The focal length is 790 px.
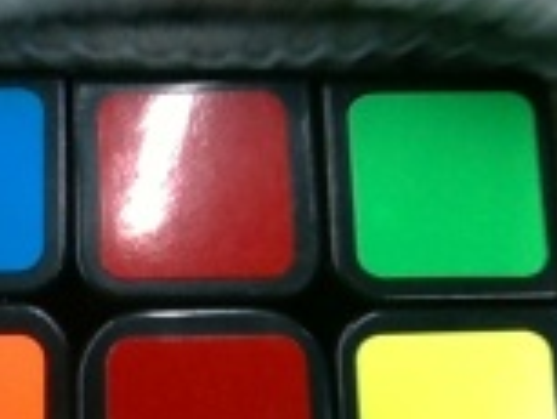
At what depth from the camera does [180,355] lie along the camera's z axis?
7.3cm

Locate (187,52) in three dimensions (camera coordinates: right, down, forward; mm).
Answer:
(-9, -15, 79)

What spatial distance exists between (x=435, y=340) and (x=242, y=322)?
1.8 cm

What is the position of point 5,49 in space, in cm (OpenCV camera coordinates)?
(-2.7, -1.6, 7.6)

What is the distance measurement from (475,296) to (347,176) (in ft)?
0.054

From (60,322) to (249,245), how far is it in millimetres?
20

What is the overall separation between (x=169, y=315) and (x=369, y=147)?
0.025 metres

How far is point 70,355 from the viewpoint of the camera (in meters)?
0.072

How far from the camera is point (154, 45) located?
78 mm

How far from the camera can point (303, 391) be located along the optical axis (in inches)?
2.93

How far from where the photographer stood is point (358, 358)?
77 millimetres

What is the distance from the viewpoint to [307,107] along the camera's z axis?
0.081 metres

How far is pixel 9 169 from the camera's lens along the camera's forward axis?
0.074 meters

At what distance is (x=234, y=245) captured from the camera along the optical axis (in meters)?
0.077
